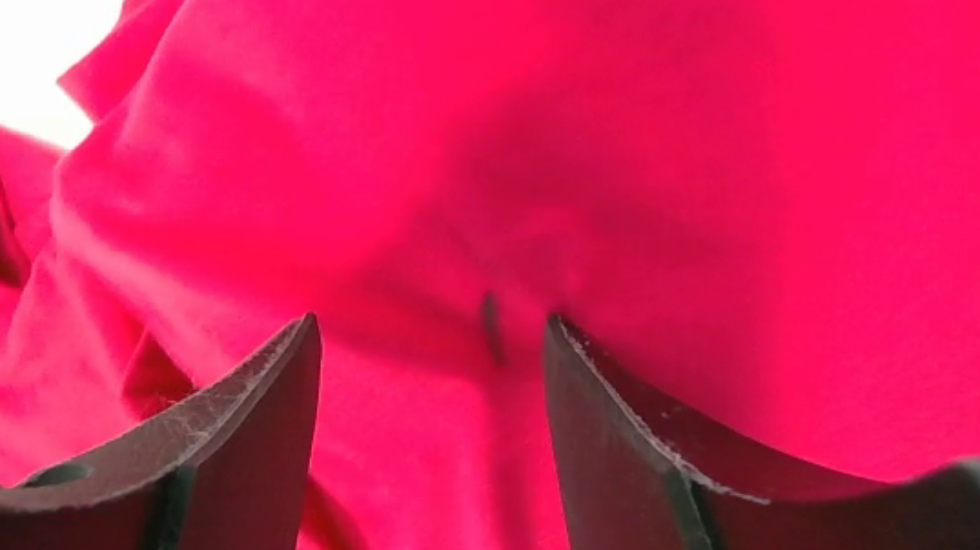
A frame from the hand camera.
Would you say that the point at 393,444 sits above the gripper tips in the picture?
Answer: no
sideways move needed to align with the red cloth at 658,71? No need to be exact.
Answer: 4 cm right
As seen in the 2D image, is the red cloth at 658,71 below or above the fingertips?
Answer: above
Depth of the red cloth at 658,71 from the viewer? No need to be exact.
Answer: 12 cm
